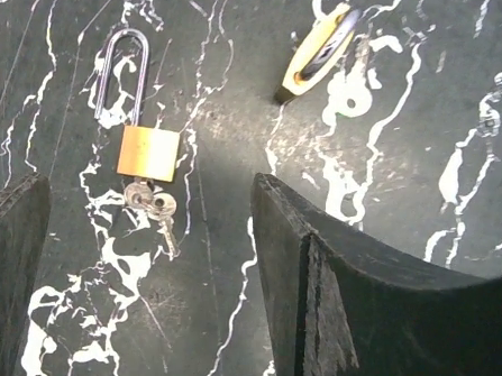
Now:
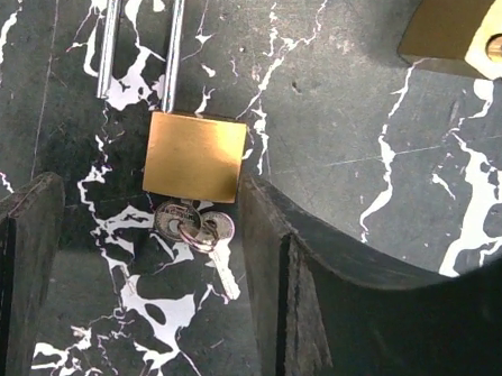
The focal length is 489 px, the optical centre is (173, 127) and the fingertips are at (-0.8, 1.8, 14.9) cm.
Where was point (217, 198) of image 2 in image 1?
[160, 177]
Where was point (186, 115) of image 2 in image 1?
[144, 127]
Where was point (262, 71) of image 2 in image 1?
[192, 106]
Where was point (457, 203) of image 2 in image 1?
[320, 192]
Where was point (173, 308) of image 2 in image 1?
[136, 262]
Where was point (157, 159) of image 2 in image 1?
[126, 154]
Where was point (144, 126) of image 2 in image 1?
[121, 136]
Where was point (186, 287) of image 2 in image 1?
[145, 247]
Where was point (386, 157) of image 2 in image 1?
[272, 160]
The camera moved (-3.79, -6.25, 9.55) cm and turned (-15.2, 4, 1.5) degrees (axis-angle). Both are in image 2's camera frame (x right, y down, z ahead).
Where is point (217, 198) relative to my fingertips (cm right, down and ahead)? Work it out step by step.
Match in image 1: (160, 177)
Lens distortion: small
With the camera's turn undone = (160, 177) rotated by (15.2, -4, -1.5) degrees = (125, 47)
Shift in y = 47 - 198 = -151 px
Pixels from centre = 47 - 127 = -80 px
Depth = (focal length · move down - pixels from centre · move ahead) / shift = (489 · (-6.25) - (-80) · 9.55) / (-151) = (-3056.25 - (-764)) / (-151) = -2292.25 / (-151) = 15.2 cm
Right of the camera = (x - centre x) · depth / focal length = (217 - 173) · 15.2 / 489 = 1.4 cm
Down from the camera = (y - centre y) · depth / focal length = (198 - 127) · 15.2 / 489 = 2.2 cm
From the fingertips = (right, down, depth) - fingertips = (1.4, 2.2, 15.2) - (-0.8, 1.8, 14.9) = (2.2, 0.4, 0.3) cm
Would closing now pinch that exact spot? maybe
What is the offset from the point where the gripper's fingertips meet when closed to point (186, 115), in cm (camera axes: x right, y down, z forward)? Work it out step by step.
Match in image 1: (144, 127)
Lens distortion: small
With the camera's turn undone = (144, 127) rotated by (15.2, -4, -1.5) degrees = (106, -5)
Shift in y = -5 - 115 = -120 px
Pixels from centre = -5 - 127 = -132 px
Depth = (focal length · move down - pixels from centre · move ahead) / shift = (489 · (-6.25) - (-132) · 9.55) / (-120) = (-3056.25 - (-1260.6)) / (-120) = -1795.65 / (-120) = 15.0 cm
Right of the camera = (x - centre x) · depth / focal length = (186 - 173) · 15.0 / 489 = 0.4 cm
Down from the camera = (y - centre y) · depth / focal length = (115 - 127) · 15.0 / 489 = -0.4 cm
From the fingertips = (right, down, depth) - fingertips = (0.4, -0.4, 15.0) - (-0.8, 1.8, 14.9) = (1.2, -2.2, 0.1) cm
Would closing now pinch that exact spot? no
